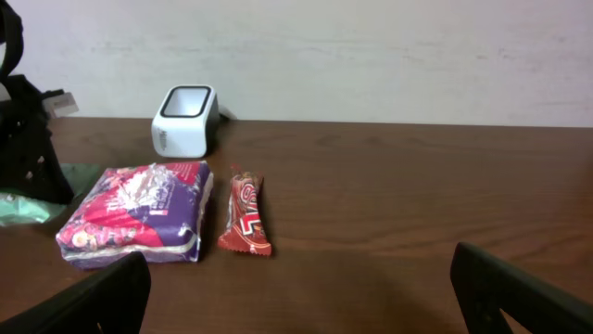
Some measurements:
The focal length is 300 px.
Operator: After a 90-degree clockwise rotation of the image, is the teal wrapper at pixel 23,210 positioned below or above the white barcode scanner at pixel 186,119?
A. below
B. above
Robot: B. above
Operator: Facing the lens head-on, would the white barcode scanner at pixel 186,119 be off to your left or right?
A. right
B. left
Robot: A. right
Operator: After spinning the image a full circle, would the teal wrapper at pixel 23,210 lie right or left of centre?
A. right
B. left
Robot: B. left
